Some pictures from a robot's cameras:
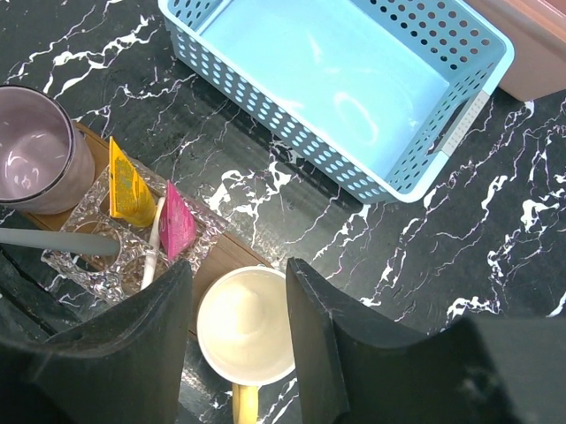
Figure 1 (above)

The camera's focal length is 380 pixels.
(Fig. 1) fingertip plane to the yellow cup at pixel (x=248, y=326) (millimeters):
30
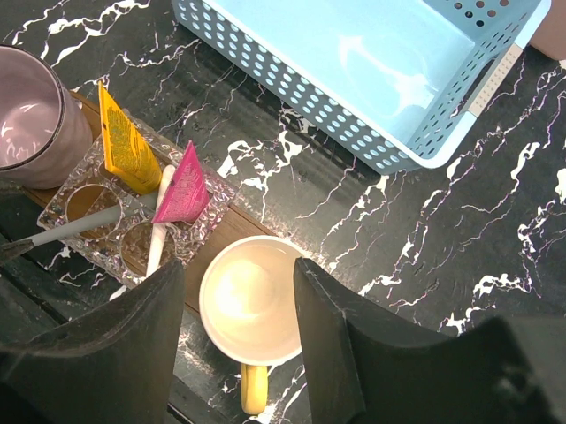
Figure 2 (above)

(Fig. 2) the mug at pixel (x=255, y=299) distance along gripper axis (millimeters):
33
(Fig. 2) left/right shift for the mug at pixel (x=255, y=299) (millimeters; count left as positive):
-9
